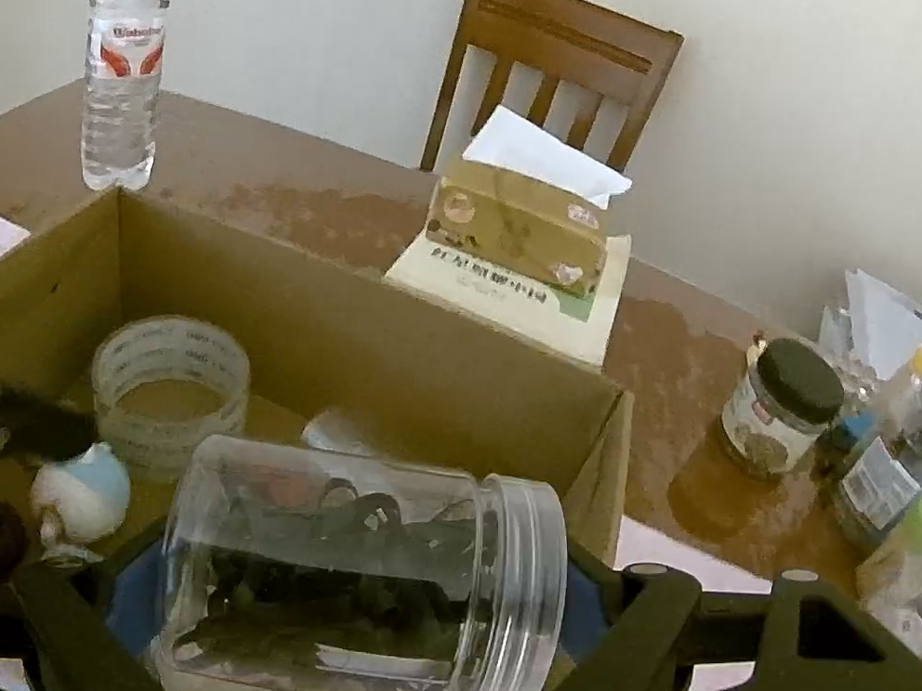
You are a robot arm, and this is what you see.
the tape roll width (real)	7.5 cm
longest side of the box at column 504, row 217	13.4 cm
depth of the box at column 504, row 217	48.8 cm
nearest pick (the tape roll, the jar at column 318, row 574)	The jar
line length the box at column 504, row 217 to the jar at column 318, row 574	41.8 cm
